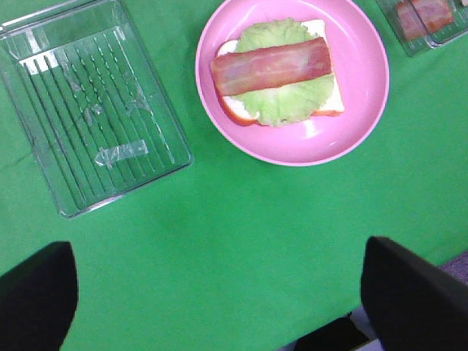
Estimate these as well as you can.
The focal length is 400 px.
<question>In the camera on the hand, the reddish bacon strip at pixel [258, 69] is how much up or down from the gripper center line in mm? Just the number. Count up as positive.</question>
<answer>+14</answer>
<question>Robot, how far are your fingertips from the plate at pixel [316, 140] in mm? Just the number.</question>
<answer>348</answer>
<question>Distance the end effector must still advance to draw even with the reddish bacon strip at pixel [258, 69] in mm? Just the number.</question>
<answer>327</answer>
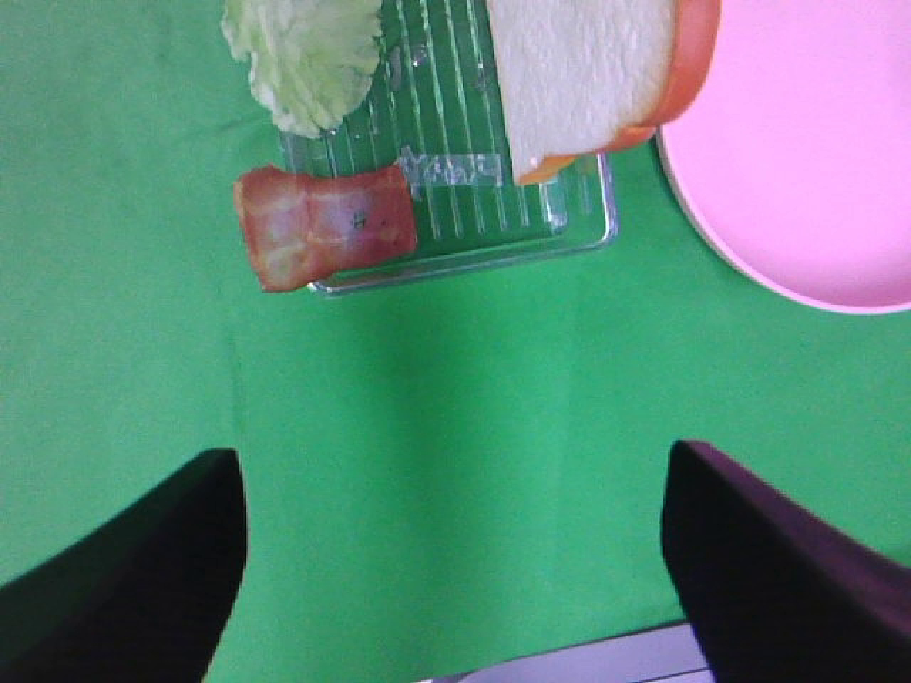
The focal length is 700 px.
<question>In the camera on the hand, the plate at pixel [786, 160] is how much up or down from the gripper center line in mm? Just the number. Positive means up.</question>
<answer>+17</answer>
<question>Robot, how far are your fingertips from the bread at pixel [592, 71] in mm? Just the number.</question>
<answer>185</answer>
<question>Distance the end effector must still advance to draw even with the reddish bacon strip at pixel [311, 228] in mm? Just the number.</question>
<answer>182</answer>
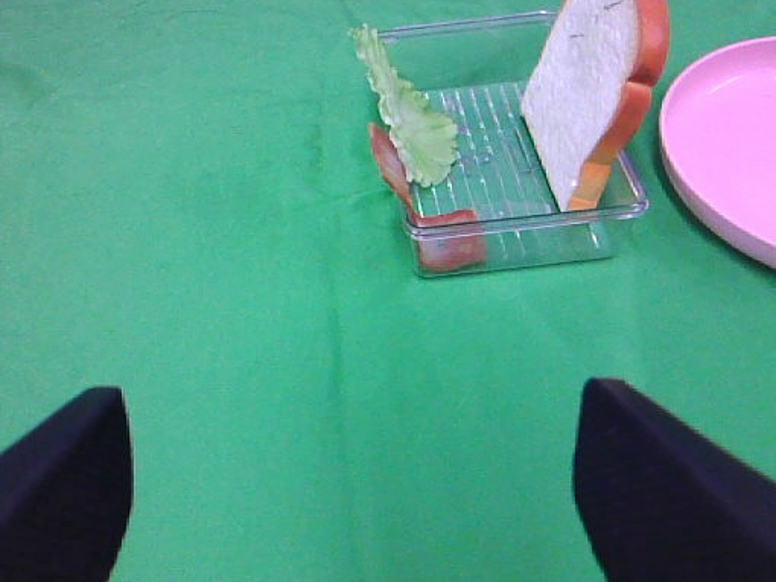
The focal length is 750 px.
<question>In the camera on the hand, the bread at pixel [594, 76] is how much up or down from the gripper center line in mm? Just the number. Count up as positive.</question>
<answer>+6</answer>
<question>Robot, how far are your fingertips from the pale green lettuce leaf at pixel [422, 133] in mm? Just the number.</question>
<answer>412</answer>
<question>Distance the end effector must still advance to draw even with the bread at pixel [594, 76] in mm? Just the number.</question>
<answer>328</answer>
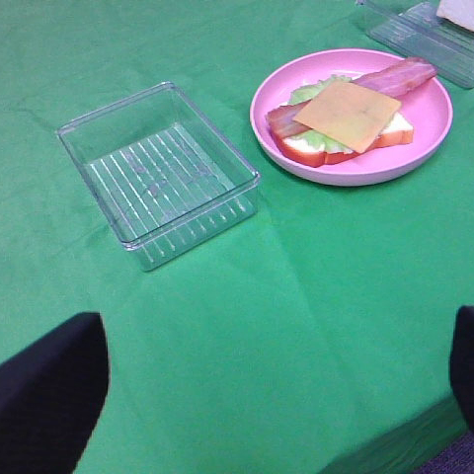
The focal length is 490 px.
<question>Robot, how far are your fingertips from the thin yellow cheese slice at pixel [349, 113] in mm? Just the number.</question>
<answer>422</answer>
